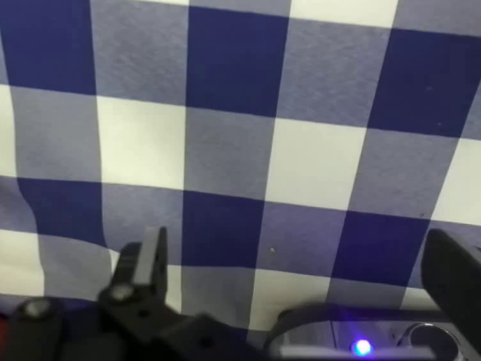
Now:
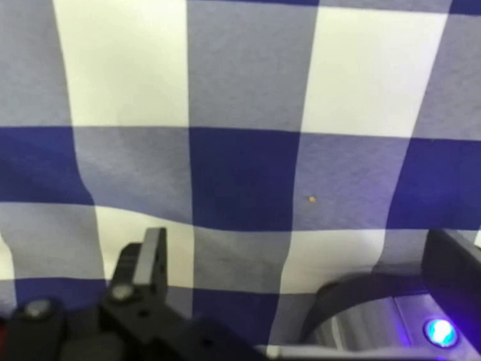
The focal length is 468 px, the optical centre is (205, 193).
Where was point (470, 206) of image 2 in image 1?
[394, 265]
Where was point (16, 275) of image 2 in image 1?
[45, 293]
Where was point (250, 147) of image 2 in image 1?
[228, 208]
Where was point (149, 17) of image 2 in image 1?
[160, 116]
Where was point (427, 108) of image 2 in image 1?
[358, 191]
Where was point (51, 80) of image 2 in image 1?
[90, 151]
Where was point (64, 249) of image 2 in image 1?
[85, 274]
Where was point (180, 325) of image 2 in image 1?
on the gripper
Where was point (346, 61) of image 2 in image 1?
[296, 153]
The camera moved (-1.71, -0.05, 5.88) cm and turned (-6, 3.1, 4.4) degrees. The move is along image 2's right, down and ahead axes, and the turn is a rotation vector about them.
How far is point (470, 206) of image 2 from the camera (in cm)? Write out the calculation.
Match in image 1: (394, 265)
Lens distortion: small
With the camera's turn undone = (394, 265) rotated by (6, -3.1, -4.4) degrees = (367, 201)
Disparity in x = 367 - 470 = -103 px
Pixels from centre = 367 - 205 = 162 px
Depth = (focal length × move right - pixels from centre × move ahead) / disparity = (468 × (-1.71) - 162 × 5.88) / (-103) = (-800.28 - 952.56) / (-103) = -1752.84 / (-103) = 17.0 cm
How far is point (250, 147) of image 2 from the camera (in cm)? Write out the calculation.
Match in image 1: (228, 208)
Lens distortion: small
With the camera's turn undone = (228, 208) rotated by (6, -3.1, -4.4) degrees = (202, 158)
Disparity in x = 202 - 250 = -48 px
Pixels from centre = 202 - 205 = -3 px
Depth = (focal length × move right - pixels from centre × move ahead) / disparity = (468 × (-1.71) - (-3) × 5.88) / (-48) = (-800.28 - (-17.64)) / (-48) = -782.64 / (-48) = 16.3 cm
